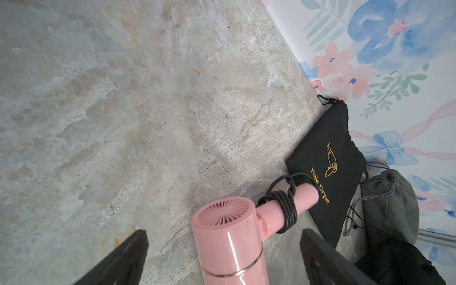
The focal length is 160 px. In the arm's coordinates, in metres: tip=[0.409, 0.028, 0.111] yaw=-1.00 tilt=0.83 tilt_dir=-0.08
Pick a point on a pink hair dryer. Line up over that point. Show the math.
Pink hair dryer: pixel (231, 227)
Going straight down, the gripper lands at: (176, 207)
Gap right in the picture ≈ 0.029 m
Gap up in the picture ≈ -0.009 m
Picture right, in the arm's axes = (cos(yaw), sin(yaw)) = (cos(-1.00), sin(-1.00)) = (0.540, -0.841)
Picture up, in the arm's axes = (-sin(yaw), cos(yaw)) = (0.841, 0.540)
Move = gap right × picture right + gap up × picture up = 0.029 × (0.540, -0.841) + (-0.009) × (0.841, 0.540) = (0.008, -0.029) m
Goal = tip + move = (0.409, 0.028) + (0.008, -0.029) = (0.417, -0.001) m
Distance to move = √(0.008² + (-0.029)²) = 0.030 m
Lined up before moving (within 0.02 m)? 0.030 ≥ 0.02, so no
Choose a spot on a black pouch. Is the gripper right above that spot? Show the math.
Black pouch: pixel (326, 155)
Going straight down, the gripper lands at: (176, 207)
Gap right in the picture ≈ 0.325 m
Gap up in the picture ≈ 0.068 m
Picture right, in the arm's axes = (cos(yaw), sin(yaw)) = (cos(-1.00), sin(-1.00)) = (0.540, -0.841)
Picture up, in the arm's axes = (-sin(yaw), cos(yaw)) = (0.841, 0.540)
Move = gap right × picture right + gap up × picture up = 0.325 × (0.540, -0.841) + 0.068 × (0.841, 0.540) = (0.233, -0.237) m
Goal = tip + move = (0.409, 0.028) + (0.233, -0.237) = (0.642, -0.209) m
Distance to move = √(0.233² + (-0.237)²) = 0.332 m
Lined up (within 0.02 m)? 0.332 ≥ 0.02, so no
